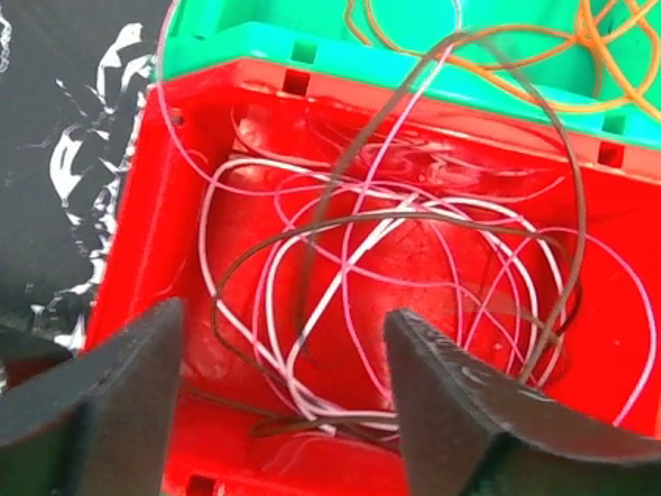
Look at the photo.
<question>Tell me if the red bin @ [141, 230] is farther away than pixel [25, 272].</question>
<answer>no</answer>
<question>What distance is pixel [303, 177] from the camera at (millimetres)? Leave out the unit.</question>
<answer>240</answer>
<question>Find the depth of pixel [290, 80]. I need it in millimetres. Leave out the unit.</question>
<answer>174</answer>
